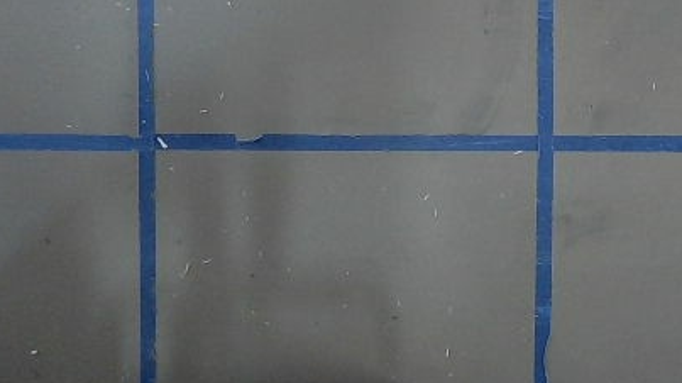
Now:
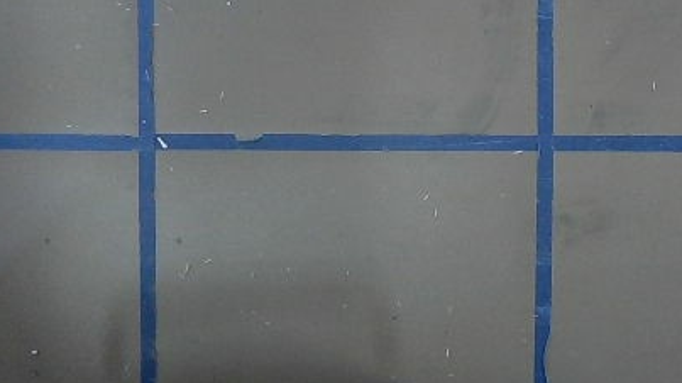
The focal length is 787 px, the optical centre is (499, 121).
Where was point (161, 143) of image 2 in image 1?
[161, 143]
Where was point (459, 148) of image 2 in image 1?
[459, 148]
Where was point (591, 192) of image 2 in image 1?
[591, 192]
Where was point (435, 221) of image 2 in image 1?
[435, 221]
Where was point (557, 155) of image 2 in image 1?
[557, 155]
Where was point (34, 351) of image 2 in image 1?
[33, 352]
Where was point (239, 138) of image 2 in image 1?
[239, 138]
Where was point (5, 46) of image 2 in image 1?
[5, 46]
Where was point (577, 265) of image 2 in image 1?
[578, 265]
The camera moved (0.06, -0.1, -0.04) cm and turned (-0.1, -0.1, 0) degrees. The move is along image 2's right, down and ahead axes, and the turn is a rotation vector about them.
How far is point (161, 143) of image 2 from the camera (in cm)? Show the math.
In image 1: (161, 143)
Lens distortion: small
Corrected for the turn = (161, 143) rotated by (0.1, 0.1, 0) degrees = (163, 142)
Disparity in x = 163 − 161 = 2 px, too small to triangulate
Depth by eye ≈ 48.1 cm
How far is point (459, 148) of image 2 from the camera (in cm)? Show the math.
In image 1: (459, 148)
Lens distortion: small
Corrected for the turn = (459, 148) rotated by (0.1, 0.1, 0) degrees = (460, 147)
Disparity in x = 460 − 459 = 1 px, too small to triangulate
Depth by eye ≈ 48.3 cm
